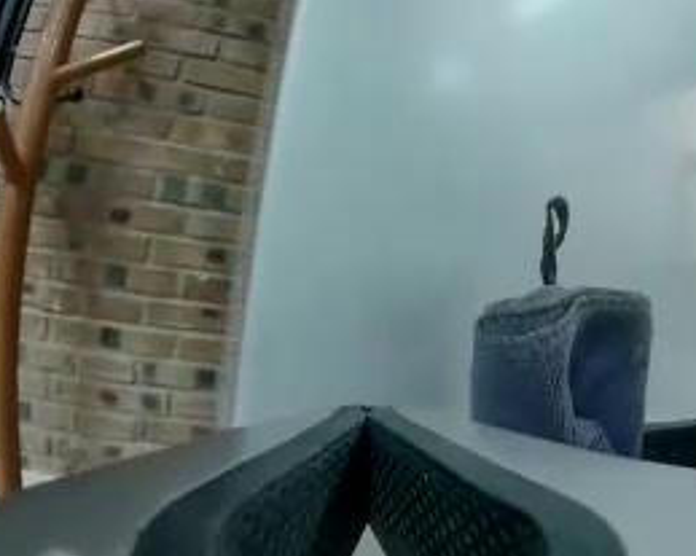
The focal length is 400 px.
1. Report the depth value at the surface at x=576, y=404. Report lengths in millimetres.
119 mm
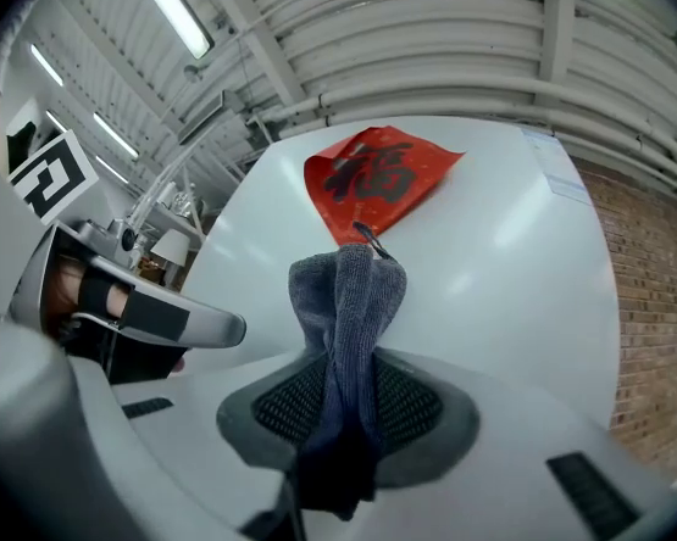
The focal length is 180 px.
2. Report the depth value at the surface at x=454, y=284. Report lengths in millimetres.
120 mm
